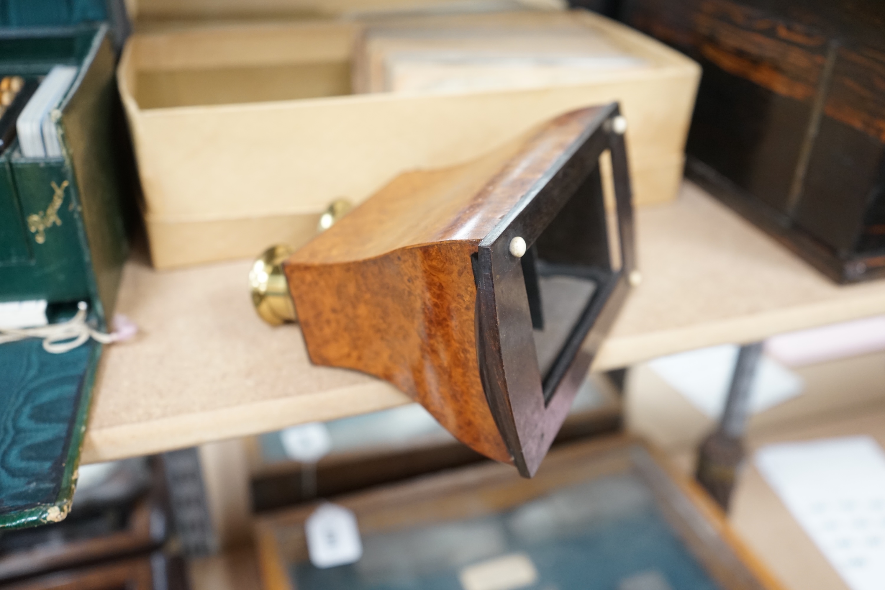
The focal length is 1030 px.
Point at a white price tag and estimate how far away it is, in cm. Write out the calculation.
Pixel: (333, 537)
Edges: (325, 504), (339, 564)
Size in pixels = √((339 − 325)² + (564 − 504)²) = 62 px
True size ≈ 4.3 cm
Depth = focal length × true size ÷ size in pixels = 1030 × 4.3 ÷ 62 = 71.4 cm
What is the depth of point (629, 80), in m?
0.59
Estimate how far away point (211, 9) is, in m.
0.69
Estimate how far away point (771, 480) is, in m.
0.87
